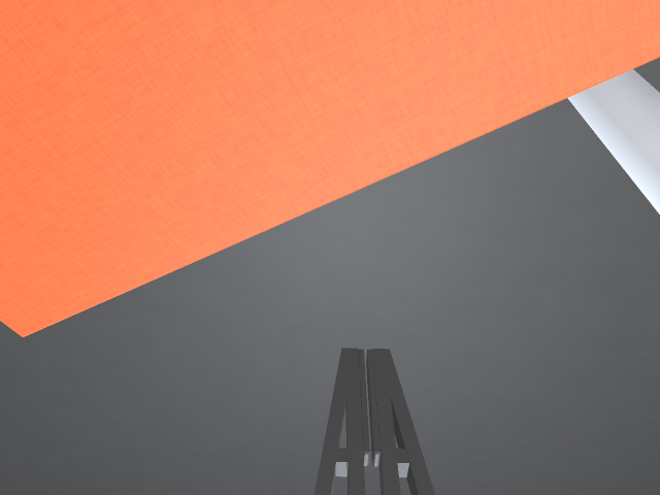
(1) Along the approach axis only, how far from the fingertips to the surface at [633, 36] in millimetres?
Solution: 183
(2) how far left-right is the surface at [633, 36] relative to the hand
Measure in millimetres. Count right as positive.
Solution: 134
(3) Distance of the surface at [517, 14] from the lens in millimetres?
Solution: 251
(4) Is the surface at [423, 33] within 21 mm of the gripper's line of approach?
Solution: no
